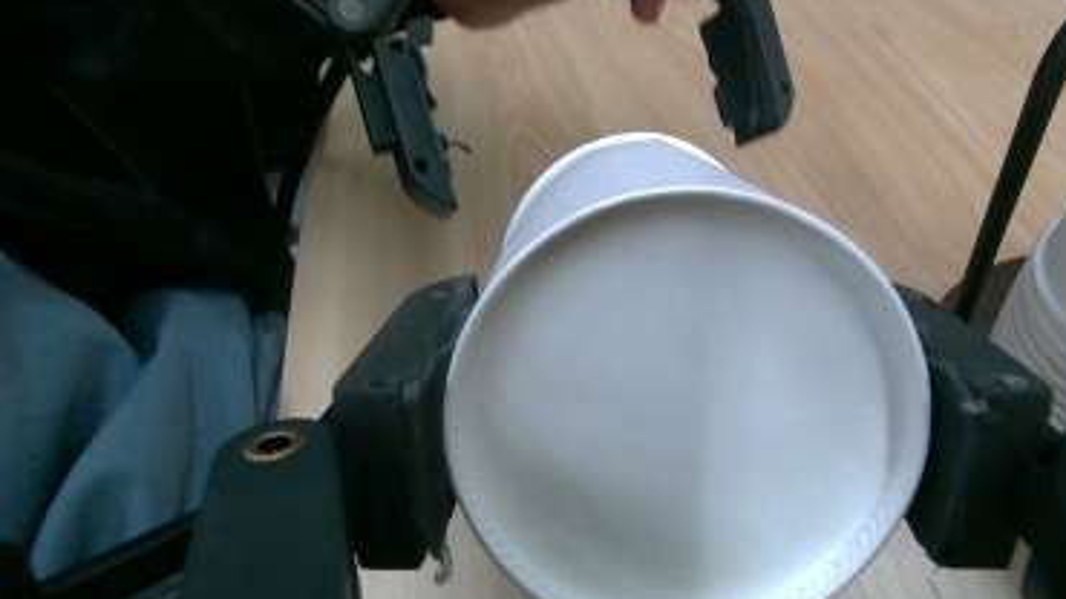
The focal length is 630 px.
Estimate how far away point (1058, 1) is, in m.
0.360
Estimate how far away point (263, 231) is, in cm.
35.5
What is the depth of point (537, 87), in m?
0.387
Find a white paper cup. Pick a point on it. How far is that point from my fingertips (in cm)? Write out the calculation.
Where the fingertips would meet: pixel (658, 324), depth ~ 11.2 cm
White paper cup: pixel (690, 393), depth ~ 7.1 cm
Forward = object depth - fingertip depth = 7.1 - 11.2 = -4.1 cm
Right of the fingertips ~ 0.0 cm
Down from the fingertips ~ 0.5 cm
Total distance = sqrt(forward**2 + right**2 + down**2) = sqrt((-4.1)**2 + 0.0**2 + 0.5**2) = 4.1 cm
